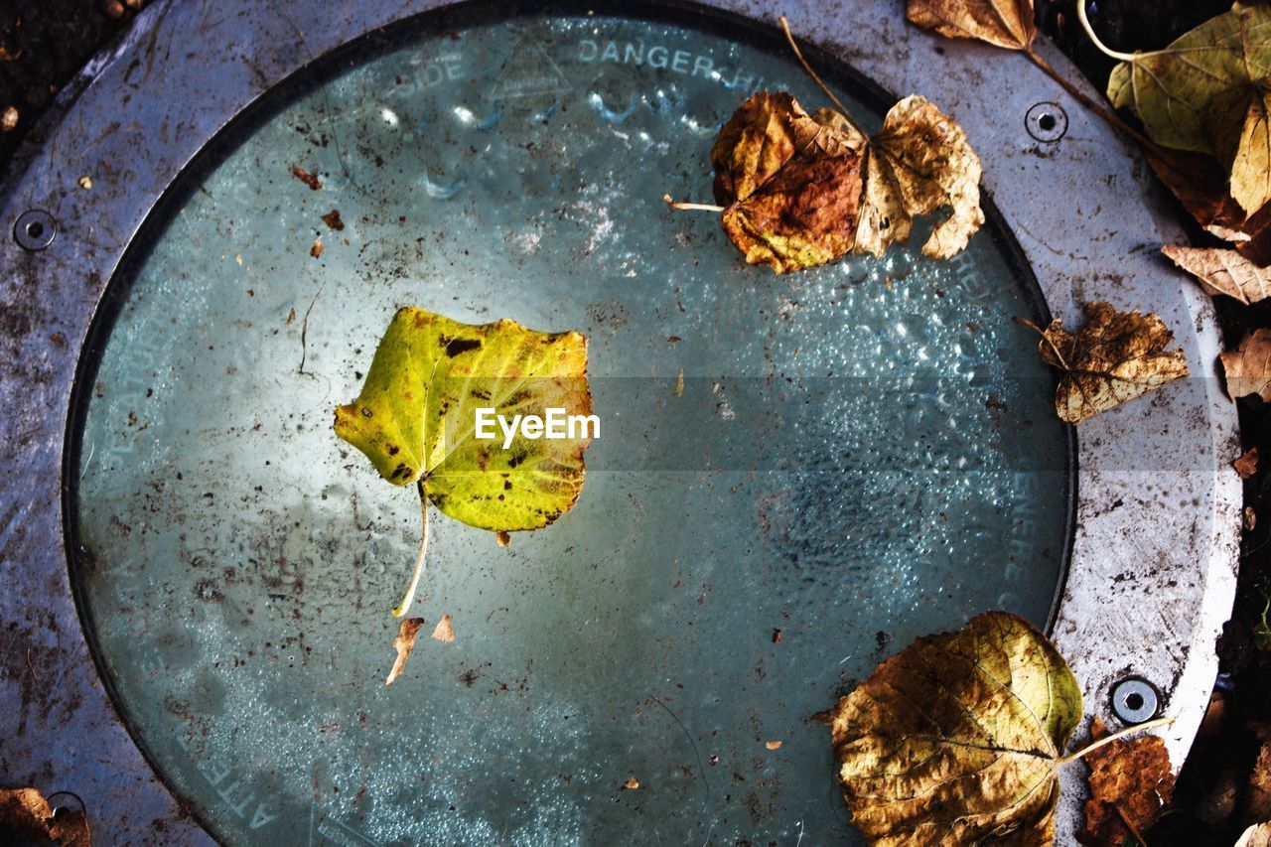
the leaf stem near 417,558 long side = 0.036m.
the yellow leaf near 958,737 width across = 0.067m.
the green leaf near 444,419 measured width = 0.059m.
